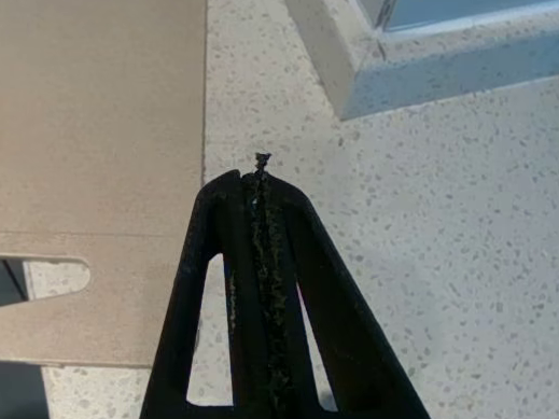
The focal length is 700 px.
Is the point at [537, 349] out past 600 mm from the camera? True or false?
False

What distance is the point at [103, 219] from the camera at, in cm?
About 31.5 cm

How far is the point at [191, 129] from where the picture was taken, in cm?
About 34.4 cm

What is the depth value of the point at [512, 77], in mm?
About 403 mm

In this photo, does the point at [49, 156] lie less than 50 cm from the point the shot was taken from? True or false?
True

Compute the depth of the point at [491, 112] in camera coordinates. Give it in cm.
About 39.4 cm

